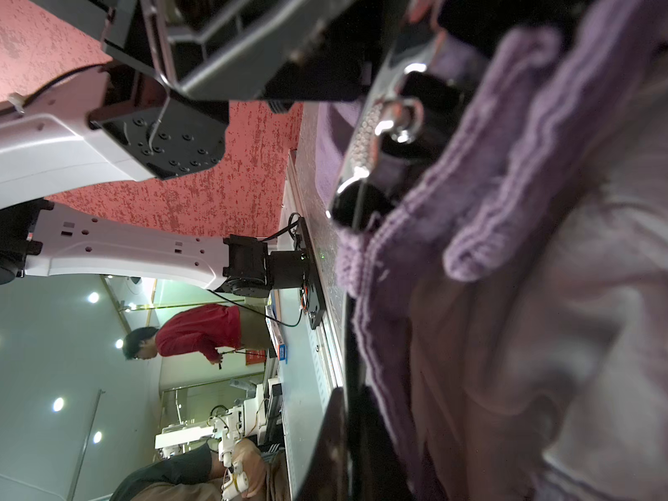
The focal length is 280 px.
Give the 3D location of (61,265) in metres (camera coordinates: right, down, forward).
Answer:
(-0.295, 0.015, 0.328)

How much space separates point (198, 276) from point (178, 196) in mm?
412

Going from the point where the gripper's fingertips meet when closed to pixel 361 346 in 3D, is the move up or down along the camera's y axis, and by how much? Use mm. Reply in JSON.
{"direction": "up", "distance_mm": 25}

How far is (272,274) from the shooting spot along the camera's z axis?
1.639 feet

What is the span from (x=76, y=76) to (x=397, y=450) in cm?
31.4

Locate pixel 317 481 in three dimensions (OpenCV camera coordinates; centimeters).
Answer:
(-0.3, 4.6, 6.1)

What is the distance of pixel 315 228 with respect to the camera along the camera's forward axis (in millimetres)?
503

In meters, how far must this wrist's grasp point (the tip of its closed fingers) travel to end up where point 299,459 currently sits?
0.646

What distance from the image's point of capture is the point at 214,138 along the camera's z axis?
0.205 meters

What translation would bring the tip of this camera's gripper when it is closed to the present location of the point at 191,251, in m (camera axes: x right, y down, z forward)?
(-0.209, -0.048, 0.320)

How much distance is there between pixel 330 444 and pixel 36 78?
80.4 cm

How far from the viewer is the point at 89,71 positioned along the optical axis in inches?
8.92

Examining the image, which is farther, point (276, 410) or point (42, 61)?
point (276, 410)

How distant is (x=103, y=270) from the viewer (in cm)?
35.7

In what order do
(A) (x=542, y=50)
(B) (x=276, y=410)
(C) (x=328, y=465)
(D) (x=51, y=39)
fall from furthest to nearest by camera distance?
1. (B) (x=276, y=410)
2. (D) (x=51, y=39)
3. (C) (x=328, y=465)
4. (A) (x=542, y=50)

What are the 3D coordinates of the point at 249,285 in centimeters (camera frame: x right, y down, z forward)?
(-13.5, 5.3, 46.8)

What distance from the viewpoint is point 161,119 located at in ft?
0.626

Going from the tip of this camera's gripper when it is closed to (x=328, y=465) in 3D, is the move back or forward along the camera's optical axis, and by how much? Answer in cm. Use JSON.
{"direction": "back", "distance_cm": 3.1}

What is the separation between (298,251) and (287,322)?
0.251 meters

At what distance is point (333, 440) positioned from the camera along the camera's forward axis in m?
0.072

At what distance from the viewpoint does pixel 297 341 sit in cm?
63.7

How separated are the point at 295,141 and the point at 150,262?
0.447m

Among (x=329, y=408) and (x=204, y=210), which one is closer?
(x=329, y=408)

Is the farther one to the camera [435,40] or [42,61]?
[42,61]

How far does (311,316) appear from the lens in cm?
48.0

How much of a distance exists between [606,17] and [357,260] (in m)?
0.063

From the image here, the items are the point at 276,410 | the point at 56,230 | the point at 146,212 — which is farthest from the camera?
the point at 276,410
